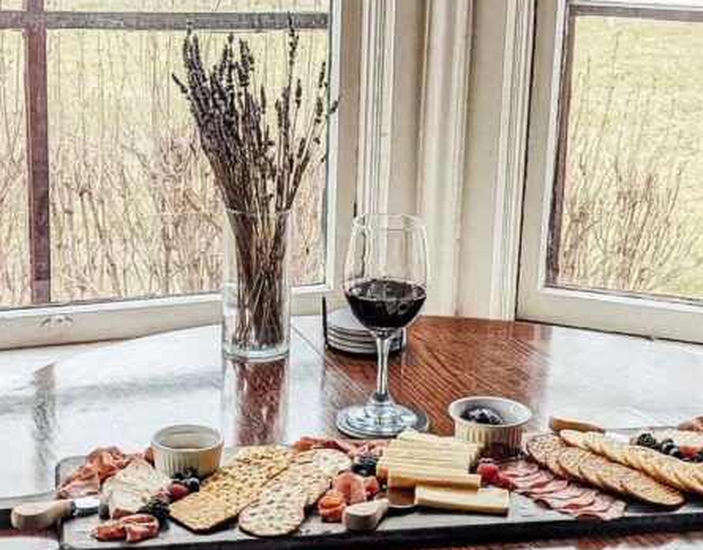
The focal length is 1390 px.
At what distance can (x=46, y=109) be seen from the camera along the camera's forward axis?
8.69 feet

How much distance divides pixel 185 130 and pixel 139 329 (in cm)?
40

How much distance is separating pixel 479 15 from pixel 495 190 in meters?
0.35

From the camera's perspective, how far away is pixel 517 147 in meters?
2.85

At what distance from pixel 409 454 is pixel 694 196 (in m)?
1.46

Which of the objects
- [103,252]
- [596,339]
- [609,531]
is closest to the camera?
[609,531]

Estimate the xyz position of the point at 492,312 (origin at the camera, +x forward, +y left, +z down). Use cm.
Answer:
(293, -30, 8)

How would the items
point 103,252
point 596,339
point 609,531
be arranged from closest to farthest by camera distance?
point 609,531, point 596,339, point 103,252

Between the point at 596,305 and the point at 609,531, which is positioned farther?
the point at 596,305

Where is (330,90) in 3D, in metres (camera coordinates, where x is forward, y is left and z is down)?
(2.84, 0.04, -0.37)

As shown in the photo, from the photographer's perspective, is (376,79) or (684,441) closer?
(684,441)

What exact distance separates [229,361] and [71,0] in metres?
0.92

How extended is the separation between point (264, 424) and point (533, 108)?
4.19 ft

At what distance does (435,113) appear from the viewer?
2818 mm

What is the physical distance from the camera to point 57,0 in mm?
2616

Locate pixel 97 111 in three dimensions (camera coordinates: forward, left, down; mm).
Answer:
(2680, 485, -312)

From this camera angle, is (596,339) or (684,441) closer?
(684,441)

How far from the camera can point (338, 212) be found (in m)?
2.89

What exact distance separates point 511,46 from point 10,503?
164 centimetres

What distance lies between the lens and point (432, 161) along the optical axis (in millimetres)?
2847

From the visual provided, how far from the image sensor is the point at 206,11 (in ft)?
8.89

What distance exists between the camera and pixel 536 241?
9.57 feet

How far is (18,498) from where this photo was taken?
1497 mm
